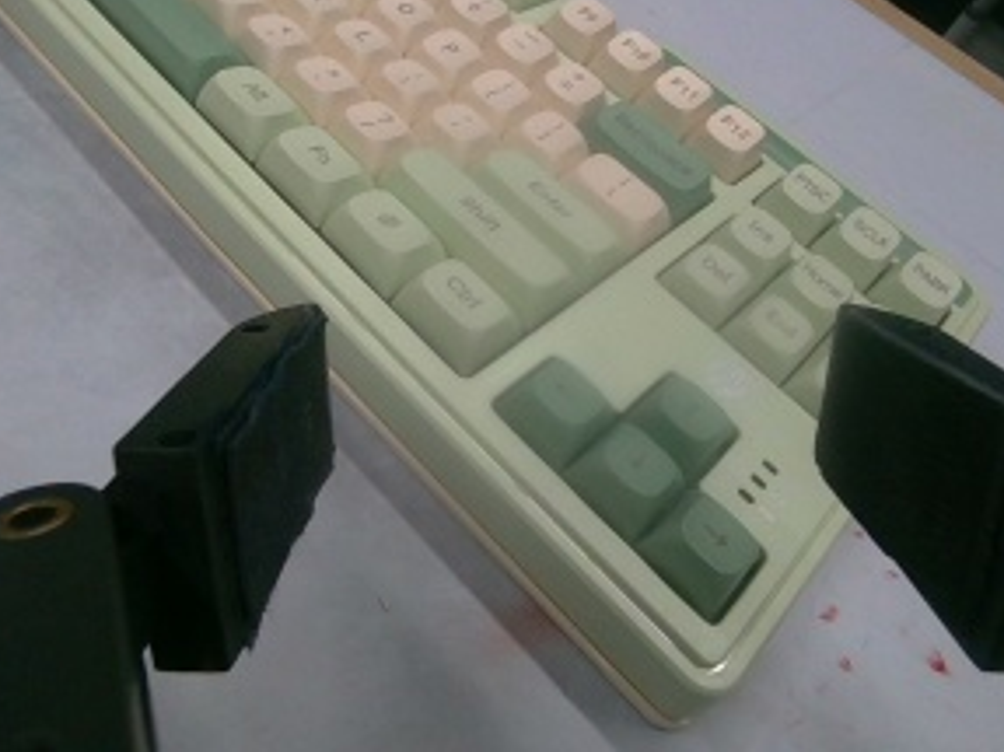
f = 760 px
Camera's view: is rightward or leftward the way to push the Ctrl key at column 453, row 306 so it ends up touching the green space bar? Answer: leftward
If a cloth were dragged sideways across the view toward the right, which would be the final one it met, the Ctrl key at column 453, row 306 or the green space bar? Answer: the Ctrl key
